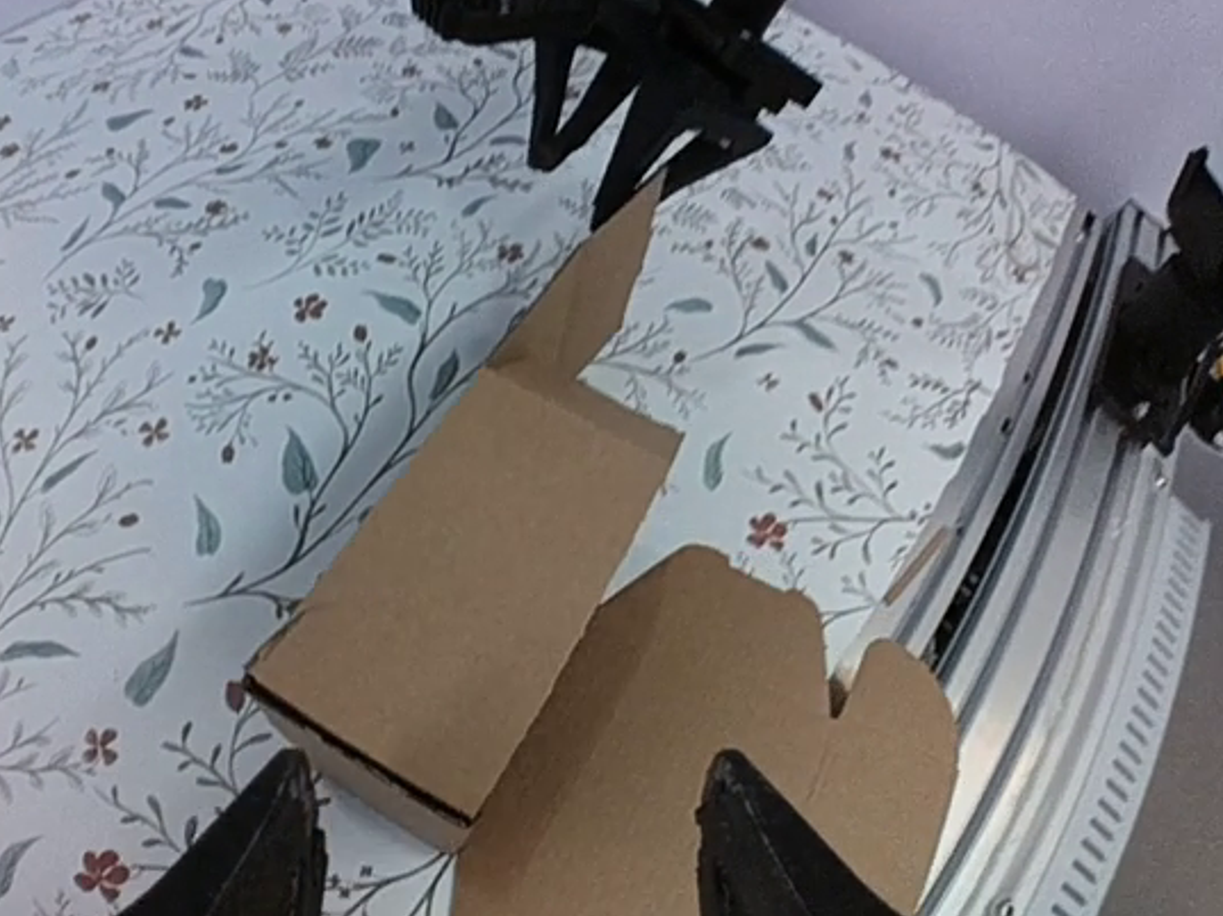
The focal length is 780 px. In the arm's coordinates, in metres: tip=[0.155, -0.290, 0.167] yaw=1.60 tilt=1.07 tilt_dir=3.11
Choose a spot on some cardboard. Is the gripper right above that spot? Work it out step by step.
Cardboard: at (415, 666)
Spot straight below the gripper: (472, 831)
Gap right in the picture ≈ -0.014 m
Gap up in the picture ≈ 0.036 m
Picture right, in the arm's axes = (cos(yaw), sin(yaw)) = (cos(1.60), sin(1.60)) = (-0.029, 1.000)
Picture up, in the arm's axes = (-sin(yaw), cos(yaw)) = (-1.000, -0.029)
Move = gap right * picture right + gap up * picture up = -0.014 * (-0.029, 1.000) + 0.036 * (-1.000, -0.029) = (-0.036, -0.015) m
New position = tip + move = (0.155, -0.290) + (-0.036, -0.015) = (0.119, -0.305) m
Distance to move = sqrt((-0.036)^2 + (-0.015)^2) = 0.039 m
Lined up (within 0.02 m)? 0.039 >= 0.02, so no
